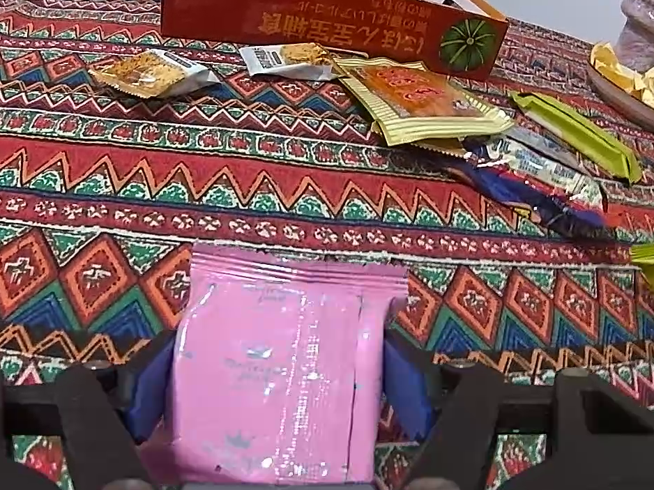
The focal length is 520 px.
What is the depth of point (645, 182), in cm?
40.6
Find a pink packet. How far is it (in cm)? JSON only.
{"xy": [283, 369], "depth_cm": 13.2}
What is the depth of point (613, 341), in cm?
24.0
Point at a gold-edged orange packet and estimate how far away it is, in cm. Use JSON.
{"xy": [424, 102], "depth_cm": 34.6}
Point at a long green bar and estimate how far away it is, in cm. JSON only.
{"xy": [579, 132], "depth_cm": 41.6}
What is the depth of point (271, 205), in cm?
27.9
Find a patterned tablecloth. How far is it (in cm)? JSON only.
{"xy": [7, 180], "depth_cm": 25.6}
